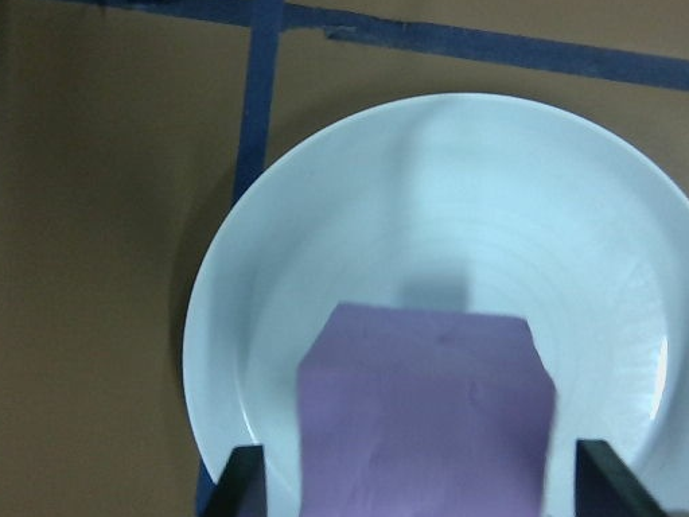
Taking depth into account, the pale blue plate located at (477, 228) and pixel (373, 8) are 9.0 centimetres apart.
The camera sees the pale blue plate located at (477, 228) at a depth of 22.6 centimetres.
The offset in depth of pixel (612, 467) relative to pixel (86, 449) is -12.0 centimetres.
